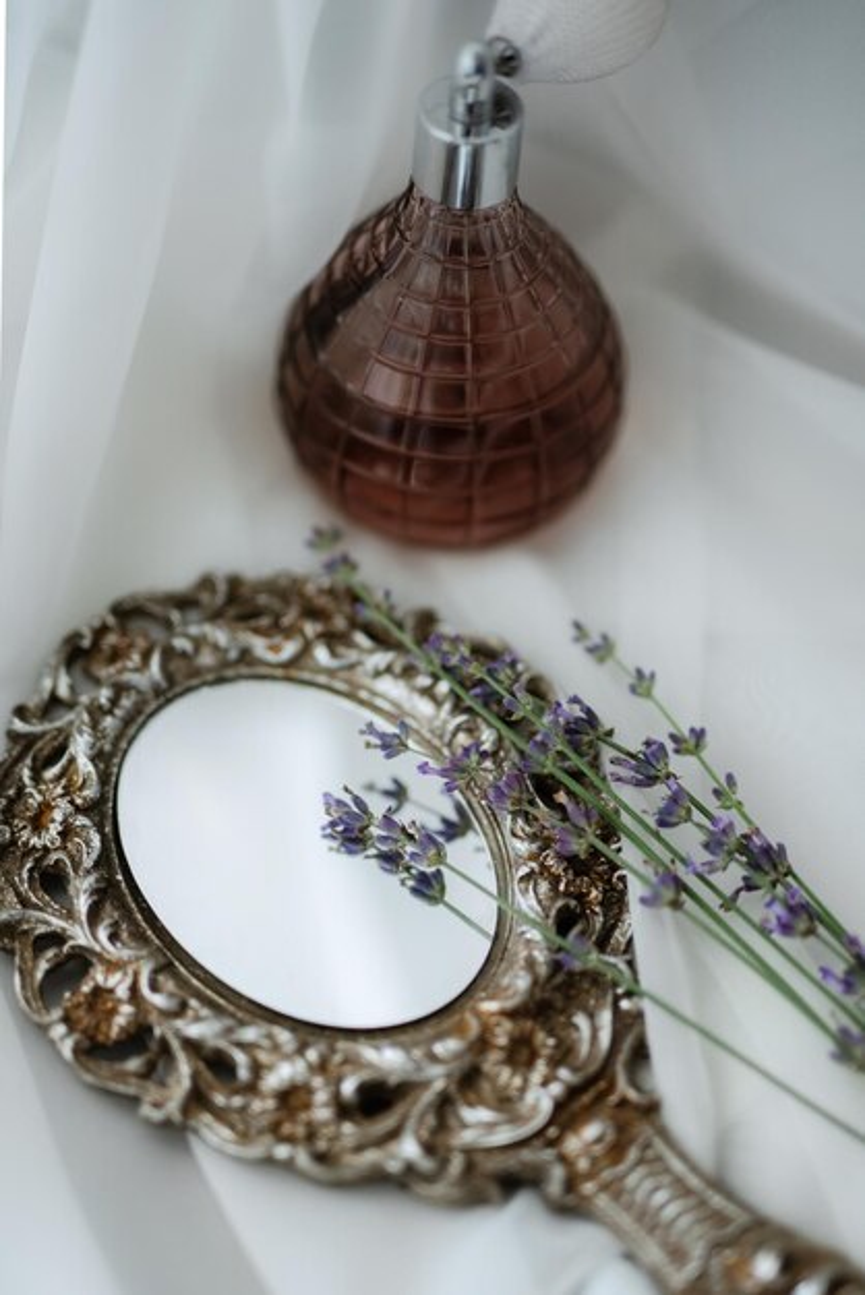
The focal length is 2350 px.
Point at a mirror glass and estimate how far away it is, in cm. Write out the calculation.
Location: (280, 861)
Opposite edges: (152, 720), (441, 1006)
Apparent size = sqrt((441 - 152)**2 + (1006 - 720)**2) = 407 px
Actual size ~ 7.1 cm
Distance = focal length * actual size / apparent size = 2350 * 7.1 / 407 = 41.0 cm
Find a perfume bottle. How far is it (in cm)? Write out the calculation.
Location: (452, 342)
Opposite edges: (439, 545), (476, 44)
Apparent size = sqrt((476 - 439)**2 + (545 - 44)**2) = 502 px
Actual size ~ 9.4 cm
Distance = focal length * actual size / apparent size = 2350 * 9.4 / 502 = 44.0 cm
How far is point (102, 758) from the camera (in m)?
0.417
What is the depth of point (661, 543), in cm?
46.7
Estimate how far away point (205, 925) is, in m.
0.400
